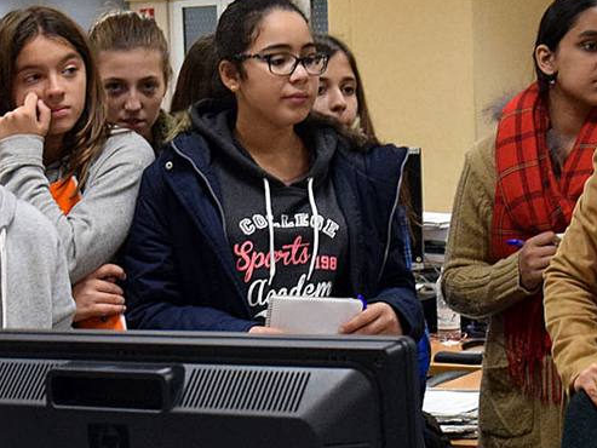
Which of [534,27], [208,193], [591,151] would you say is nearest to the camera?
[208,193]

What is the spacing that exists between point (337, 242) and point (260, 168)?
0.58ft

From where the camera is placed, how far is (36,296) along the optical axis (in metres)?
2.46

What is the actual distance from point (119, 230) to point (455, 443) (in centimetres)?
111

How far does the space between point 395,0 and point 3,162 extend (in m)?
6.59

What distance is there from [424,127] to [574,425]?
22.5 ft

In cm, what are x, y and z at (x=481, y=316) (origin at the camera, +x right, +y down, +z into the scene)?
(36, 18, 346)

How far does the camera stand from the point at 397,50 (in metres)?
9.22

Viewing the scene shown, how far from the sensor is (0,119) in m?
2.70

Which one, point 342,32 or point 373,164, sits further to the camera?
point 342,32

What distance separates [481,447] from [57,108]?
1.14m

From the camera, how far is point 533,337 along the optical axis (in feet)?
11.2

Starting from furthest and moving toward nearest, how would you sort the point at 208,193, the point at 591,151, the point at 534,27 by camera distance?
the point at 534,27
the point at 591,151
the point at 208,193

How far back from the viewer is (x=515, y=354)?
3438 mm

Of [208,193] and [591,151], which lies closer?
[208,193]

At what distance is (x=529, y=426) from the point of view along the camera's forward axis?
338cm

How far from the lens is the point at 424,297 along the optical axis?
4.91m

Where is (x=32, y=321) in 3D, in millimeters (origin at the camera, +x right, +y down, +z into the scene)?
(-384, 142, 2452)

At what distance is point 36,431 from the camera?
4.80 feet

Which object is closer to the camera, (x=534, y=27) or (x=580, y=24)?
(x=580, y=24)

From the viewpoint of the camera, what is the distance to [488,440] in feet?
11.3

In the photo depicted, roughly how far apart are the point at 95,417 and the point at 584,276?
1593mm

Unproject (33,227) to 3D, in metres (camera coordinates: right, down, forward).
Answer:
(-0.39, 0.01, 2.49)
